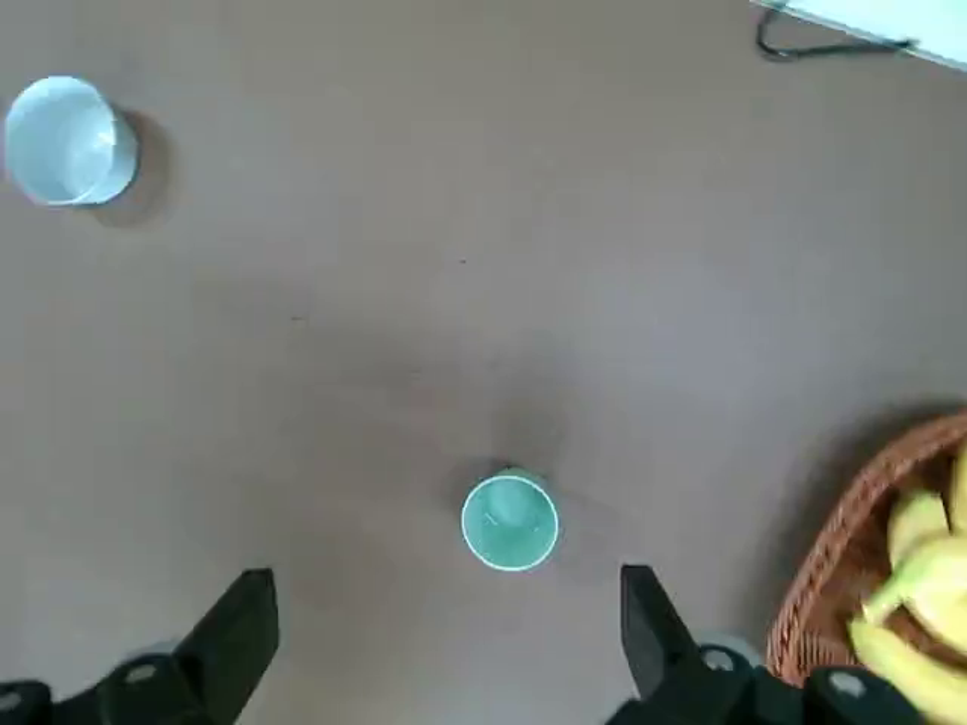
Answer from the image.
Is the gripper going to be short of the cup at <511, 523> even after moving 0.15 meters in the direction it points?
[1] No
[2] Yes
2
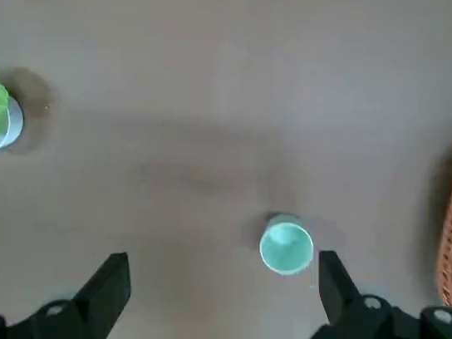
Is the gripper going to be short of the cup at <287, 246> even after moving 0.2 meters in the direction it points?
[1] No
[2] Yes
2
